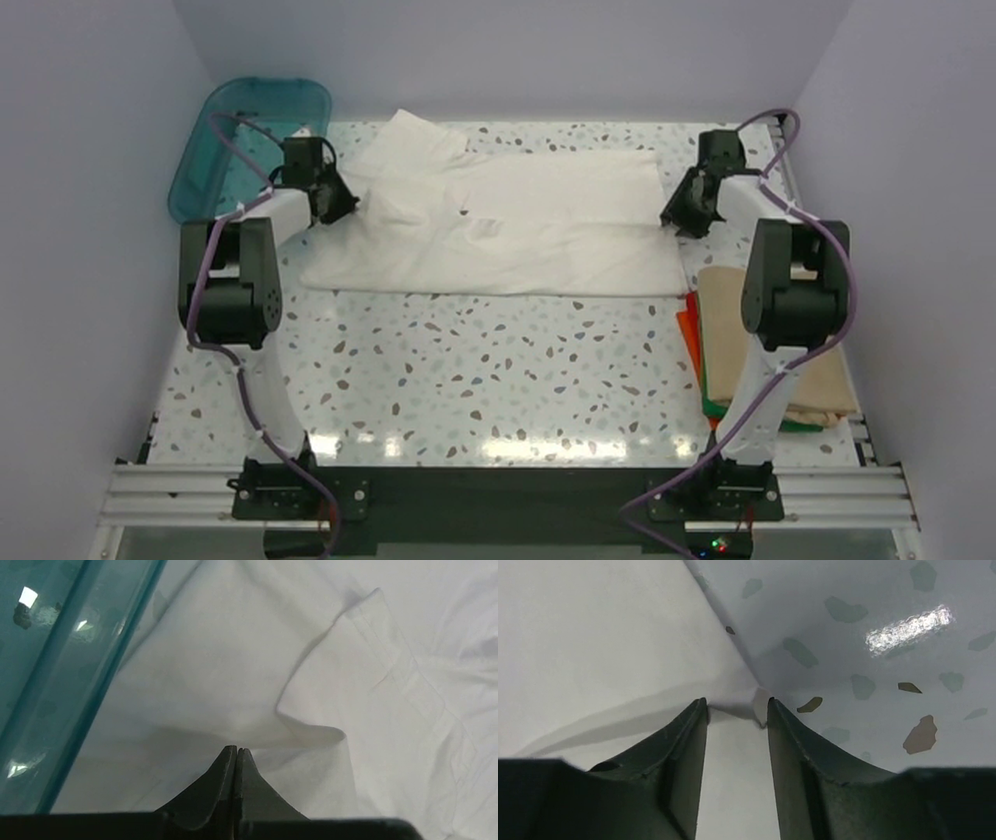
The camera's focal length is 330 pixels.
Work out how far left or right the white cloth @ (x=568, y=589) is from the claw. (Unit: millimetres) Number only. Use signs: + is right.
-87
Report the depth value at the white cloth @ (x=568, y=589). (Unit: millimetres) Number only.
166
